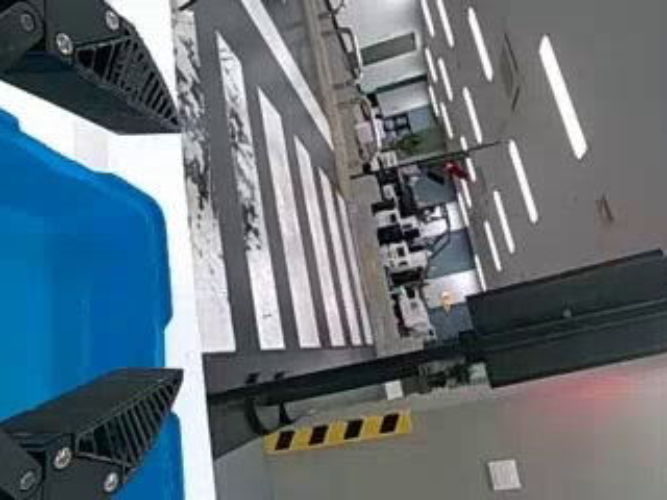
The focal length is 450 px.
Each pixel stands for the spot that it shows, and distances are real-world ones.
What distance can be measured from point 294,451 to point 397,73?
26.781 feet

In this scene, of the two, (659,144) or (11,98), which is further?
(659,144)

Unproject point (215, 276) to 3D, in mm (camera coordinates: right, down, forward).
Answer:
(-612, 135, 2366)

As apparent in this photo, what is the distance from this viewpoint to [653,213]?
3257 millimetres

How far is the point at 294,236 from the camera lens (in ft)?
12.997

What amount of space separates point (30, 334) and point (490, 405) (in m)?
2.176

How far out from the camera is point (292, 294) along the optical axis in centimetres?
352.7

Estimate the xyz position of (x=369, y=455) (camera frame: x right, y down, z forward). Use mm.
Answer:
(183, 1032, 2268)

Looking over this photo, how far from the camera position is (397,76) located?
29.492ft

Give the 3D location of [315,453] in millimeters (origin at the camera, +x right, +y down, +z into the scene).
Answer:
(-92, 1050, 2337)

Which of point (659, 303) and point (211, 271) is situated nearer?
point (659, 303)

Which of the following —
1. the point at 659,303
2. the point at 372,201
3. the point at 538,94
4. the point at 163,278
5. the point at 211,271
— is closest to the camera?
the point at 163,278

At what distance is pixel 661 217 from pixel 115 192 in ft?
12.251

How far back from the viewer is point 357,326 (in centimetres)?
572.1

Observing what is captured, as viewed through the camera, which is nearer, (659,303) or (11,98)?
(11,98)

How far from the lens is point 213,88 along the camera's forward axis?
293.3cm

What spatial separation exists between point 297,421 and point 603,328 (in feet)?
5.958

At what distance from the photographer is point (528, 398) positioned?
83.82 inches

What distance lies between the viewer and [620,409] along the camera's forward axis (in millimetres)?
2023

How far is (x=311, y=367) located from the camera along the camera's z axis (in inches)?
138.86

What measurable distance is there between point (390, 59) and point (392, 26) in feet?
1.942

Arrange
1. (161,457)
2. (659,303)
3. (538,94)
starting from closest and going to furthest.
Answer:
(161,457) → (659,303) → (538,94)

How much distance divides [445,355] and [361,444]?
3.269 feet
